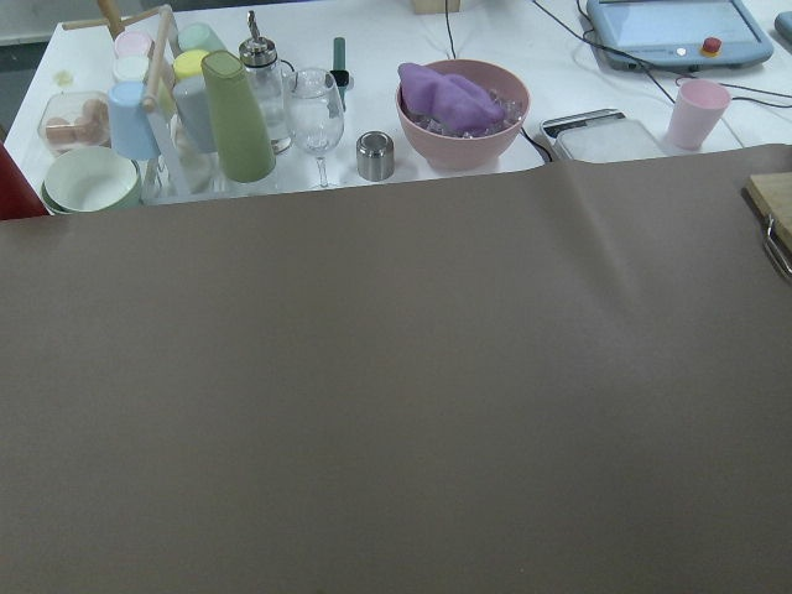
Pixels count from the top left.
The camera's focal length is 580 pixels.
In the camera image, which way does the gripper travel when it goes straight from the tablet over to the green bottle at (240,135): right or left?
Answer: left
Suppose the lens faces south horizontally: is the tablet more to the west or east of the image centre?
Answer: west
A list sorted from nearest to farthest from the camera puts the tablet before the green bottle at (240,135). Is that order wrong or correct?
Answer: wrong
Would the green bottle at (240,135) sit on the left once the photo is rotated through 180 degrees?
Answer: no
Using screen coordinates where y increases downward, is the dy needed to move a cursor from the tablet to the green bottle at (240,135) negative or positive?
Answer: positive
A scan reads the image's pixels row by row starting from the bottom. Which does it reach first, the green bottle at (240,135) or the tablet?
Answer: the green bottle
